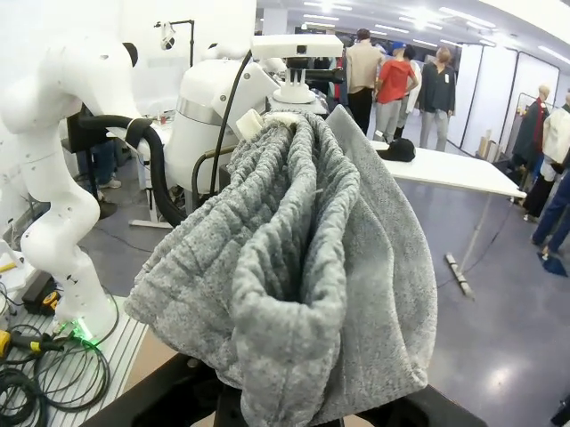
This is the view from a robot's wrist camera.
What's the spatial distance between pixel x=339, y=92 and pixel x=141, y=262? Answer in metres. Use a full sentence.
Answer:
The distance separating pixel x=339, y=92 and pixel x=141, y=262 is roughly 3.0 m.
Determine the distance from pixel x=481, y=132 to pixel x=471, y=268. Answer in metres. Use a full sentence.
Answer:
Measured point to point, pixel x=481, y=132 and pixel x=471, y=268 are 3.7 m apart.
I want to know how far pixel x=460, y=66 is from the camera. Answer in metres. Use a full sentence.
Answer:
In this image, the depth of pixel x=460, y=66 is roughly 5.1 m.
